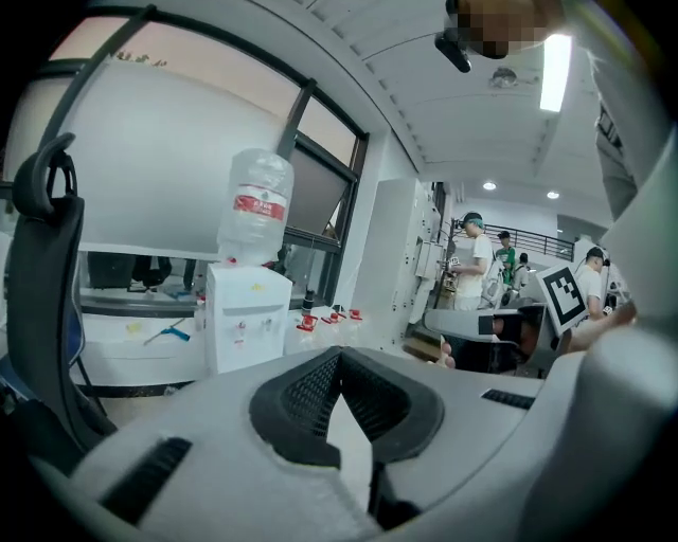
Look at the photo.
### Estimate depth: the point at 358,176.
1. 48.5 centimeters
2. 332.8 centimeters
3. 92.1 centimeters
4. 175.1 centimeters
4.

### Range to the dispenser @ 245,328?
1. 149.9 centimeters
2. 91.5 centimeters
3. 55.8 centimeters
3.

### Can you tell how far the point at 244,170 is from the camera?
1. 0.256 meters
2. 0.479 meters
2.

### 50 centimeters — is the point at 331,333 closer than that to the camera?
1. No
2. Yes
1.

